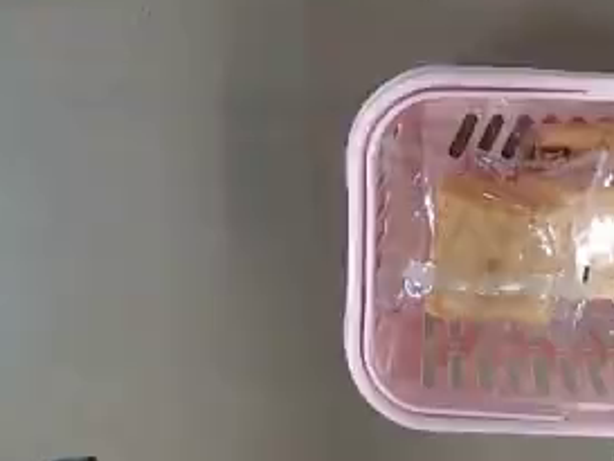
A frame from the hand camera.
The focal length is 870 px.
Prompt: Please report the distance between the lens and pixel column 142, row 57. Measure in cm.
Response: The distance between the lens and pixel column 142, row 57 is 61.2 centimetres.

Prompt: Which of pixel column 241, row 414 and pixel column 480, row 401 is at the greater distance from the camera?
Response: Comparing pixel column 241, row 414 with pixel column 480, row 401, the object at greater depth is pixel column 241, row 414.

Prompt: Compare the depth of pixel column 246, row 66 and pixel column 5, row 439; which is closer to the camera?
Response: Of pixel column 5, row 439 and pixel column 246, row 66, the one nearer the lens is pixel column 246, row 66.

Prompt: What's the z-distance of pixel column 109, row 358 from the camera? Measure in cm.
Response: Pixel column 109, row 358 sits 67.6 centimetres from the camera.

